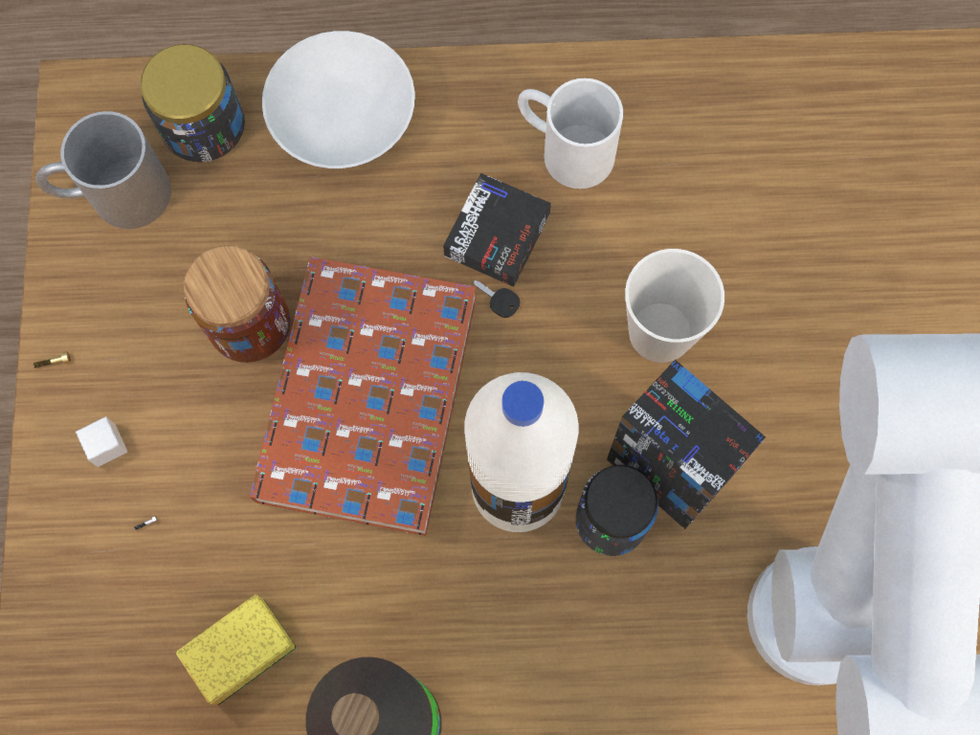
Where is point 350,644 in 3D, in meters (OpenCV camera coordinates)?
(-0.127, 0.253, 1.170)

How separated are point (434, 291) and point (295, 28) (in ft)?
3.911

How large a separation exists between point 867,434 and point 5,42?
191.5 centimetres

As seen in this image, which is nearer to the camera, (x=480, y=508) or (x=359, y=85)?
(x=480, y=508)

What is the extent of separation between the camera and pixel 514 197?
4.139 ft

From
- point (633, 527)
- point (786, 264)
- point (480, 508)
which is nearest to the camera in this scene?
point (633, 527)

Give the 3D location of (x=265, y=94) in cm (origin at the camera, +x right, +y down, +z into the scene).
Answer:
(-22.6, -27.6, 129.3)

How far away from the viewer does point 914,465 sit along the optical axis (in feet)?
2.670

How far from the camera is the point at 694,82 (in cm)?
132.8

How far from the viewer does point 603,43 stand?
1.342 metres

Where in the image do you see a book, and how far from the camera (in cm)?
(365, 396), 120.5 cm

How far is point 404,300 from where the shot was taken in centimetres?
123.1

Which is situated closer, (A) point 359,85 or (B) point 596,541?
(B) point 596,541

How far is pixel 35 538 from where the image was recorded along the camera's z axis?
47.27 inches

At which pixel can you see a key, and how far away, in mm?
(501, 300), 1259 mm

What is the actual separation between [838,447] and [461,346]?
371mm

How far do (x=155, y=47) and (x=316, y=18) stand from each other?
0.941 ft

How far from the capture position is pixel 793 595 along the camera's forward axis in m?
1.028

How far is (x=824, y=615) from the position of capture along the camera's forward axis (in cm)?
102.1
